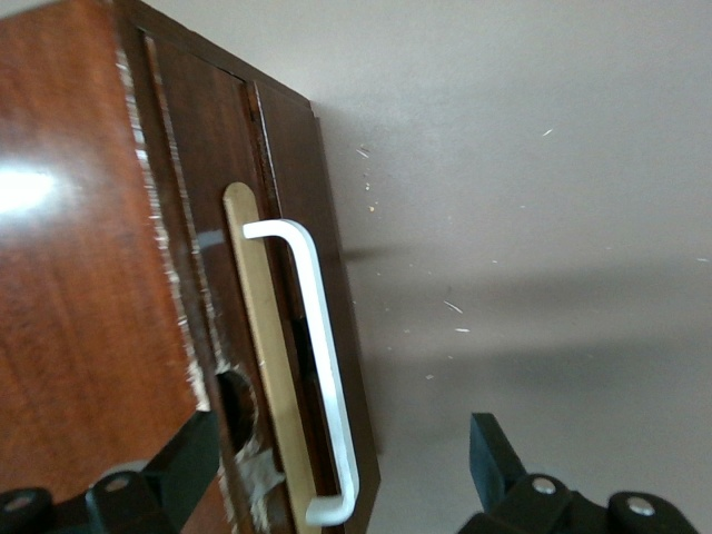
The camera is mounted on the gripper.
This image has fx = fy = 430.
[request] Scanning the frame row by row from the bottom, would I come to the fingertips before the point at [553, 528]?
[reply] no
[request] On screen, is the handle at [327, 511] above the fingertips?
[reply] no
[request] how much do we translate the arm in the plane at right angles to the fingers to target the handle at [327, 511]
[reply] left by 6 mm / down by 68 mm
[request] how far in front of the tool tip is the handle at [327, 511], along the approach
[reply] roughly 55 mm
